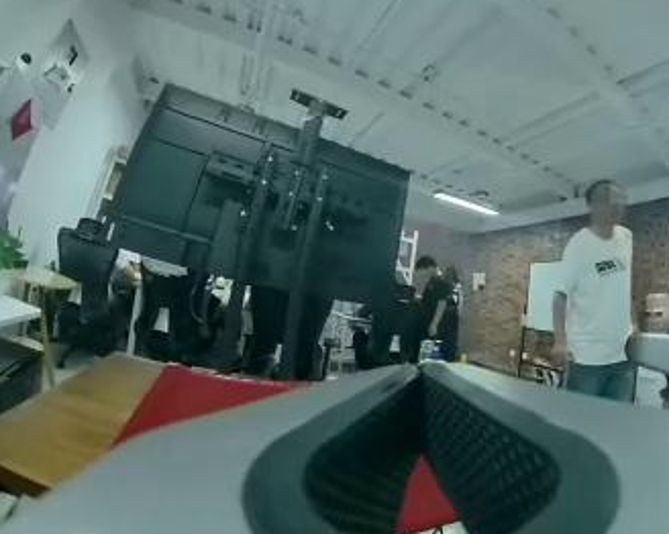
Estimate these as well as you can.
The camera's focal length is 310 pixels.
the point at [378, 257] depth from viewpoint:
4.7 ft
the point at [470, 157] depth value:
12.3 ft
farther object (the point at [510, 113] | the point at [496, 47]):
the point at [510, 113]
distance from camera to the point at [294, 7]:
6.5 ft
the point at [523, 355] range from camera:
12.6 ft
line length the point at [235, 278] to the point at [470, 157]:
12.2 ft
